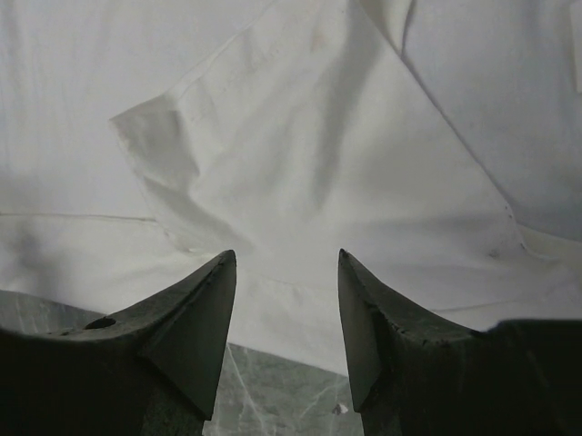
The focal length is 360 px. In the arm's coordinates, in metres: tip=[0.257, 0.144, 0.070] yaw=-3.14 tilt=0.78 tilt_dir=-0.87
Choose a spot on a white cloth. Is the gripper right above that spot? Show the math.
White cloth: pixel (300, 147)
Spot straight below the gripper: (347, 223)
Offset right in the picture: about -0.030 m
Offset up in the picture: about 0.039 m
Picture right, in the arm's axes = (cos(yaw), sin(yaw)) = (cos(-3.14), sin(-3.14)) = (-1.000, -0.002)
Picture up, in the arm's axes = (-sin(yaw), cos(yaw)) = (0.002, -1.000)
Move = offset right * picture right + offset up * picture up = -0.030 * (-1.000, -0.002) + 0.039 * (0.002, -1.000) = (0.030, -0.039) m
New position = tip + move = (0.257, 0.144) + (0.030, -0.039) = (0.287, 0.105) m
Distance to move = sqrt(0.030^2 + (-0.039)^2) = 0.049 m
Lined up (within 0.02 m)? 0.049 >= 0.02, so no
